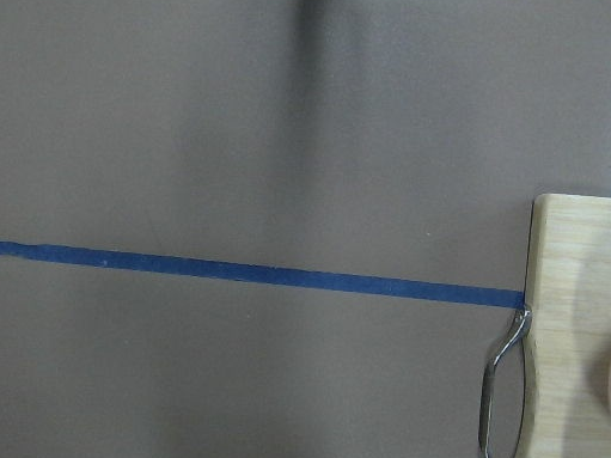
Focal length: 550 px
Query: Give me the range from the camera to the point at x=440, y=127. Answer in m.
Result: Seen from the camera, the point at x=440, y=127 lies at a depth of 0.316 metres.
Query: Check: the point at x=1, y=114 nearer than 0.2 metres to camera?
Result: no
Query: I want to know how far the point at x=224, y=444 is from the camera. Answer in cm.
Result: The depth of the point at x=224, y=444 is 31.5 centimetres.
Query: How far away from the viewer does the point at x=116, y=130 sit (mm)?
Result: The point at x=116, y=130 lies at roughly 321 millimetres from the camera.
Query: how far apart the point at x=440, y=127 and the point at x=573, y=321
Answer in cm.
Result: The direct distance between the point at x=440, y=127 and the point at x=573, y=321 works out to 12.8 centimetres.
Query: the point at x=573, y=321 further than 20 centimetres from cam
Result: yes
